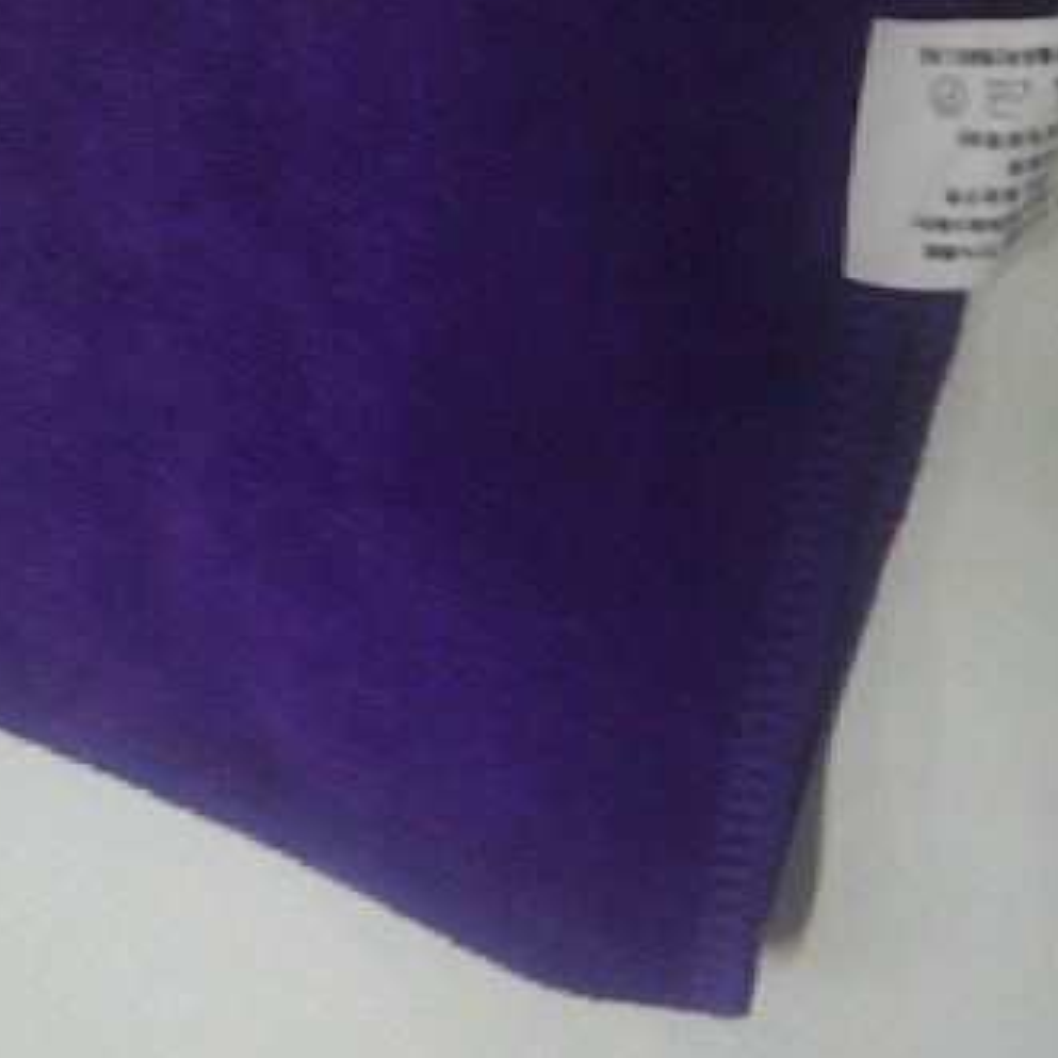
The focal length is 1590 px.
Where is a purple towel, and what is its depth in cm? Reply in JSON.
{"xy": [257, 330], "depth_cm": 18.7}
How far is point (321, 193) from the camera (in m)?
0.178
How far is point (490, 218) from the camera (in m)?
0.170
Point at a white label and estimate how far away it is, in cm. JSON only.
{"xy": [995, 123], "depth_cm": 14.7}
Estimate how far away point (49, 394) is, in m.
0.205
